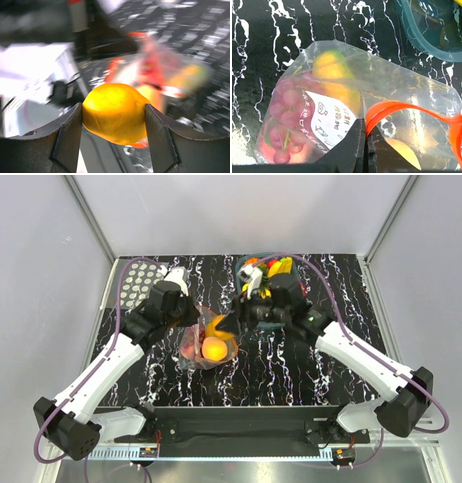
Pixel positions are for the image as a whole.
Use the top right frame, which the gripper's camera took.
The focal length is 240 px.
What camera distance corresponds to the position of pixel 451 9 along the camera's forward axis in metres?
0.444

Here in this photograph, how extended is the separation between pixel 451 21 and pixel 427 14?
0.054m

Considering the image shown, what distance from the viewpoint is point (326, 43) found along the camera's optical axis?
15.15 inches

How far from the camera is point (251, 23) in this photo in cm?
36.4

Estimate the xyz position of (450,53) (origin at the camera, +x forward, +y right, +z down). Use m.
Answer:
(0.346, 0.153, -0.049)

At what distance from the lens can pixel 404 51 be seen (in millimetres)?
414

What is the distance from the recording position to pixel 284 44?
37.1 centimetres

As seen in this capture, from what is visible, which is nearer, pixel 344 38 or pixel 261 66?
pixel 261 66

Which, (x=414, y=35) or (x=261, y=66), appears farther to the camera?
(x=261, y=66)

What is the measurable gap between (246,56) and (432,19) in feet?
1.046

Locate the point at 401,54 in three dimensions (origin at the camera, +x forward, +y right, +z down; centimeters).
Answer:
(41.2, 9.4, -5.6)

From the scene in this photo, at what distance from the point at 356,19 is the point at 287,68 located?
0.450ft

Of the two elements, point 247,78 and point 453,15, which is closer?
point 247,78

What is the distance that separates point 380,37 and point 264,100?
0.685 ft

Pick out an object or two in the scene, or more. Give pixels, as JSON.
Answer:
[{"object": "dark teal tray", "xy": [444, 51]}]

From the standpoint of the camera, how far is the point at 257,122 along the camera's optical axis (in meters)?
0.353

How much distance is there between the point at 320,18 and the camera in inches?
15.24

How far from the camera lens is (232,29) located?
1.173 ft
